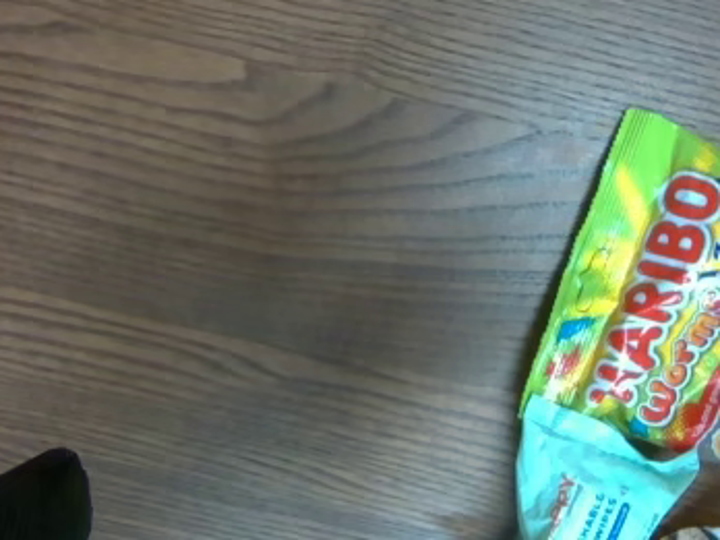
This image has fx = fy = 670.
Give the depth of pixel (646, 375) relative to the camera.
a: 1.123 m
b: 0.278 m
c: 0.443 m
d: 0.705 m
-> b
Less than 0.39 m from the camera: is that where pixel (563, 373) is?
a: Yes
b: No
-> a
How far is pixel (652, 435) from where the picture was taken?
a: 0.148 m
b: 0.040 m
c: 0.285 m
d: 0.077 m
-> c
i need the depth for pixel (234, 77)
a: 0.303 m
b: 0.173 m
-> a
what depth is pixel (288, 443) at
a: 0.321 m
b: 0.501 m
-> a
What is the depth value of pixel (356, 536)?
a: 0.499 m
b: 0.324 m
-> b
For this image, determine the depth of pixel (406, 365).
a: 0.120 m
b: 0.311 m
c: 0.074 m
d: 0.193 m
-> b
